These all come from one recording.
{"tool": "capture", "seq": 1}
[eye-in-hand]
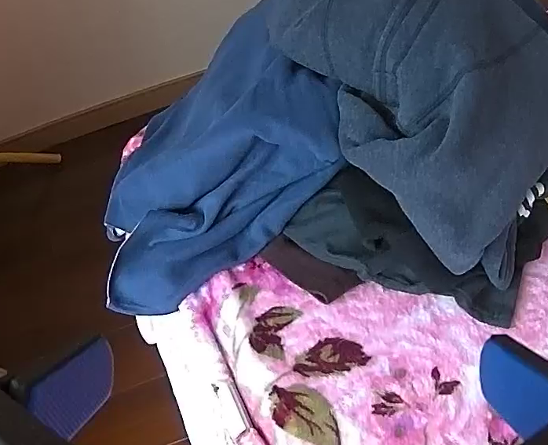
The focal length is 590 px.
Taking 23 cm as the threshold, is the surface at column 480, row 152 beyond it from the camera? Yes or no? yes
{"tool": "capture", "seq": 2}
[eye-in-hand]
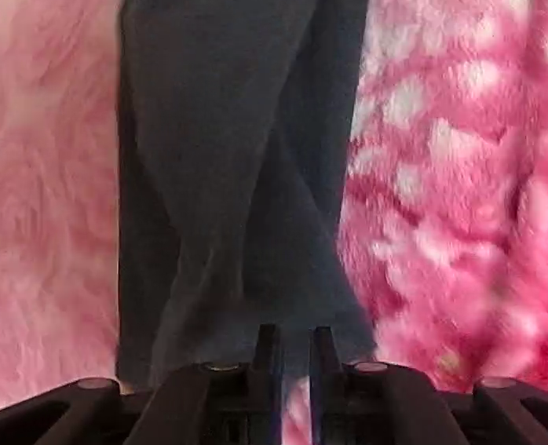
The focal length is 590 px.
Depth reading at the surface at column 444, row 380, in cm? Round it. approx. 20 cm
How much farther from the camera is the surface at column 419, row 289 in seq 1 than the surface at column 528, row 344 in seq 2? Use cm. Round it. 38 cm
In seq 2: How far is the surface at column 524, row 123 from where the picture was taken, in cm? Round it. approx. 18 cm
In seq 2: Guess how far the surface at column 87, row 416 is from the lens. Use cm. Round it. approx. 8 cm
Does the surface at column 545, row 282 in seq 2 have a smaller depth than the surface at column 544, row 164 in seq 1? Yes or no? yes
